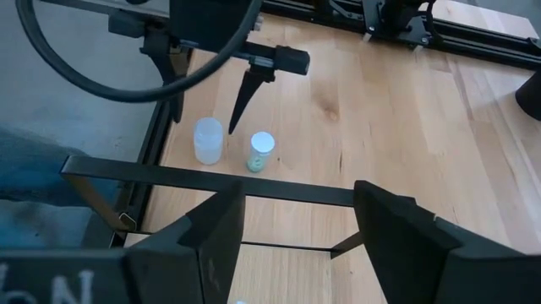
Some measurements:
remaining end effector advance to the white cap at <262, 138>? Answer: 19.6cm.
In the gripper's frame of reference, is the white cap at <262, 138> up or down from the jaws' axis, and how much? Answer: Down 3.9cm.
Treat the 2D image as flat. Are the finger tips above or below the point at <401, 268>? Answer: Above.
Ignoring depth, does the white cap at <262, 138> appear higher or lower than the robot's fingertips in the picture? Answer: Higher.
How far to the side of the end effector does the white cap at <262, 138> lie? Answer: Left 1.9cm.
